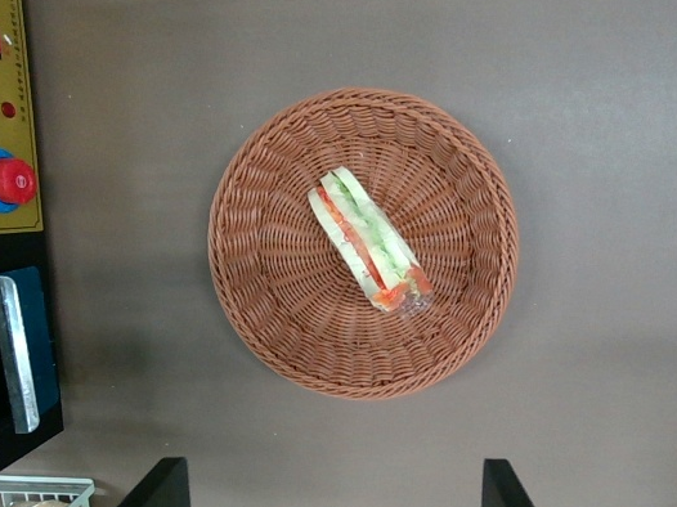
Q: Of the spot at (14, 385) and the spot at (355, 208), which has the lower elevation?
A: The spot at (355, 208).
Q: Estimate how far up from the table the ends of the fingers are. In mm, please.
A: 378 millimetres.
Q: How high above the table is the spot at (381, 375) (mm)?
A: 45 millimetres.
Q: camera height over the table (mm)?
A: 522 millimetres.
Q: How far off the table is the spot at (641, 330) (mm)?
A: 0 millimetres.
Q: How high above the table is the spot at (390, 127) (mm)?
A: 30 millimetres.
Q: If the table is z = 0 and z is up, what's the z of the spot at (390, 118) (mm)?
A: 39 millimetres.
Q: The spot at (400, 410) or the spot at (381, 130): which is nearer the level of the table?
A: The spot at (400, 410).
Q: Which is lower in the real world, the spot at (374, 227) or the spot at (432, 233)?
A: The spot at (432, 233).
